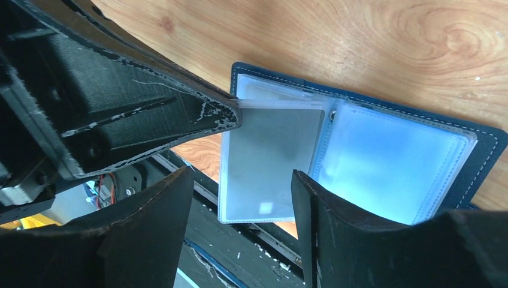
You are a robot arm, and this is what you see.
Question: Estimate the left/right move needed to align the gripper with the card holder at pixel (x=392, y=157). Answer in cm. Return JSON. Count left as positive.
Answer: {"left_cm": -8.4}

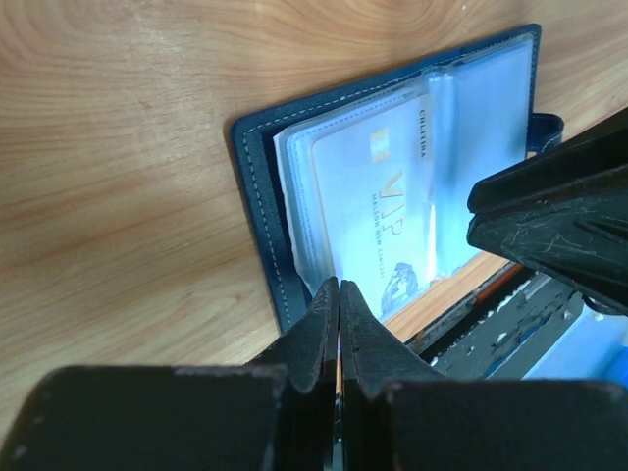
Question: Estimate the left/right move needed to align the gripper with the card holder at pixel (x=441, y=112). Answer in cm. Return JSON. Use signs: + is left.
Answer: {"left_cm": -3.8}

